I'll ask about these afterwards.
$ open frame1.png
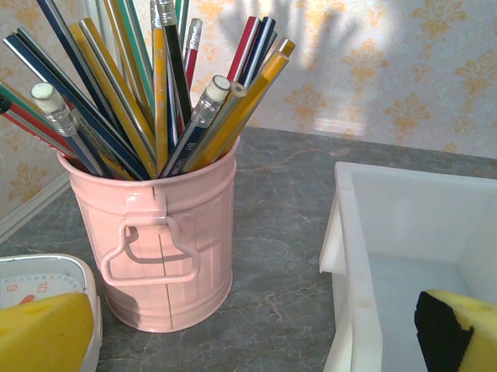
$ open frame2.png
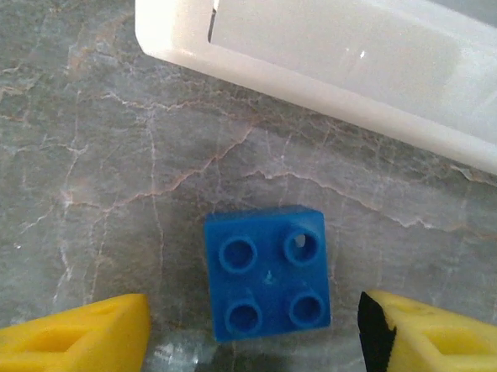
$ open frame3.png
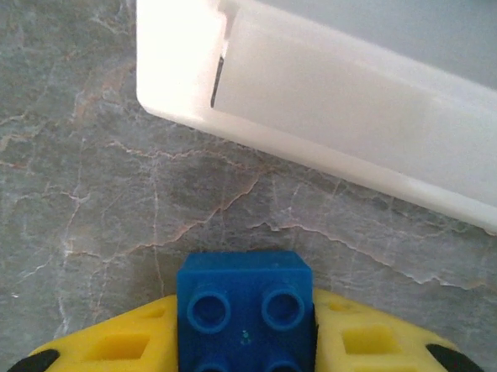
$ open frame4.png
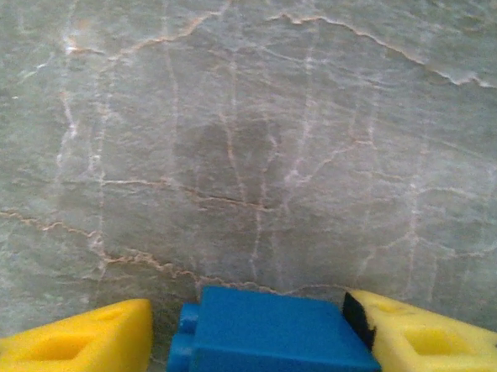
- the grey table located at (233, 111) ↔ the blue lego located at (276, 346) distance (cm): 6
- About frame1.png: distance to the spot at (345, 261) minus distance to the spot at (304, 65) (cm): -29
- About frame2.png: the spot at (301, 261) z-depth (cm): 8
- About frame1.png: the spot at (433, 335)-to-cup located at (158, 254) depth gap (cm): 9
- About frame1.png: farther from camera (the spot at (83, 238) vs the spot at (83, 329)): spot at (83, 238)
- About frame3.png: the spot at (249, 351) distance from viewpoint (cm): 8
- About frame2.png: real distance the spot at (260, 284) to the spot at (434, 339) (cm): 4
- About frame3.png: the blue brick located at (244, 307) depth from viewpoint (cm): 8
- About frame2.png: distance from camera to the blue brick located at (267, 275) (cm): 8
